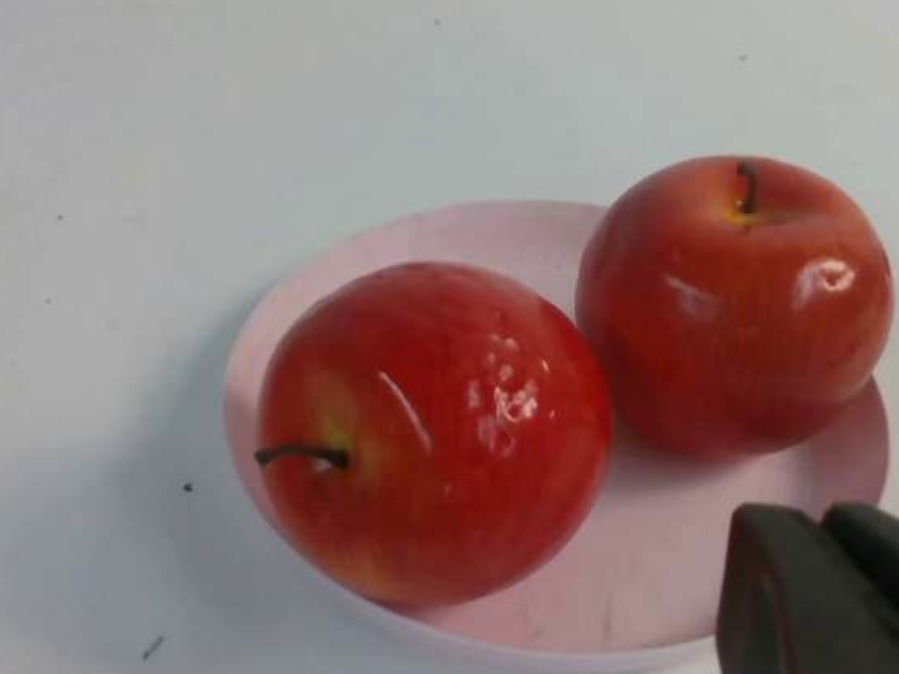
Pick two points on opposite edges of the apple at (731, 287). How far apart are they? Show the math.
Physical size ≈ 7.9 cm
Edges: (676, 165), (799, 439)
Size in the image = √((799 − 676)² + (439 − 165)²) = 300 px
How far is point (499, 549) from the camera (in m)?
0.206
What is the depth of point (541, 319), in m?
0.217
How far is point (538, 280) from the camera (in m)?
0.339
